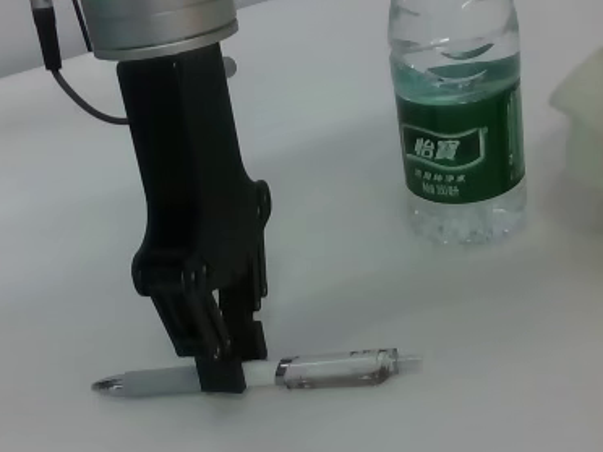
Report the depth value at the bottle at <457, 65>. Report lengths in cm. Estimated at 44.1 cm.
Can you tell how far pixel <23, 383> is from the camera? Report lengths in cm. The depth is 46.3 cm.
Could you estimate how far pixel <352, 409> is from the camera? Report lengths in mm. Depth: 411 mm.
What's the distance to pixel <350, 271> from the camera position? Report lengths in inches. Looks like 19.6 in.
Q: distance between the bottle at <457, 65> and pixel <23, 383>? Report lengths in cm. Looks like 25.0 cm.
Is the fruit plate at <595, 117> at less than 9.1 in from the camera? Nope.
